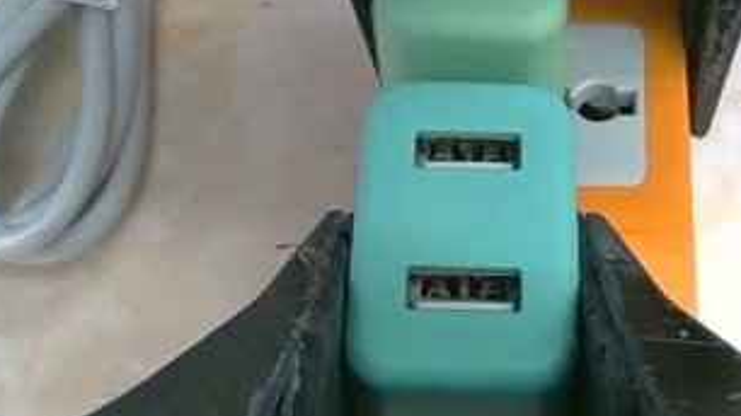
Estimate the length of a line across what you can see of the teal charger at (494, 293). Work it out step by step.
Actual span ≈ 2.5 cm
Endpoints: (349, 286), (574, 297)
Span in pixels = √((574 − 349)² + (297 − 286)²) = 225 px
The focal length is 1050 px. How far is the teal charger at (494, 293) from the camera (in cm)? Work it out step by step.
Distance from the camera = focal length × actual span / span in pixels = 1050 × 2.5 / 225 = 11.7 cm
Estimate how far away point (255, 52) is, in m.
0.287
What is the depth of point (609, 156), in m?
0.173
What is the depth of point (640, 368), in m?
0.090
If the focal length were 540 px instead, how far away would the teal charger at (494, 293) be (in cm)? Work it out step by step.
Distance from the camera = focal length × actual span / span in pixels = 540 × 2.5 / 225 = 6.0 cm
